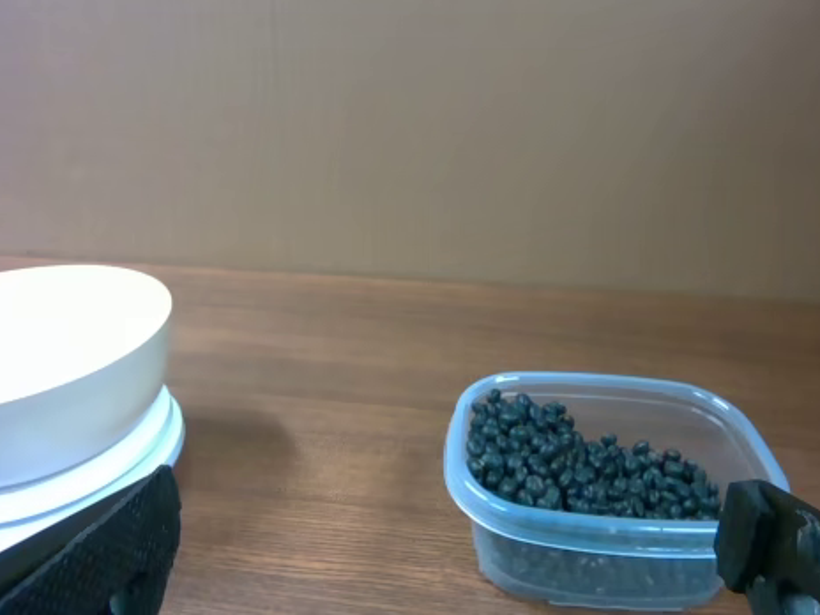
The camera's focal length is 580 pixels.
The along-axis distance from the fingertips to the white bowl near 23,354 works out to 248 mm.
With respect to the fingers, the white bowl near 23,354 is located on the left.
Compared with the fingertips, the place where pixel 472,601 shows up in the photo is lower.
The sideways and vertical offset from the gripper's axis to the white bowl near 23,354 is 286 mm to the left and 118 mm down.
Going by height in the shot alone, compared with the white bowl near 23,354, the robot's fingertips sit lower.
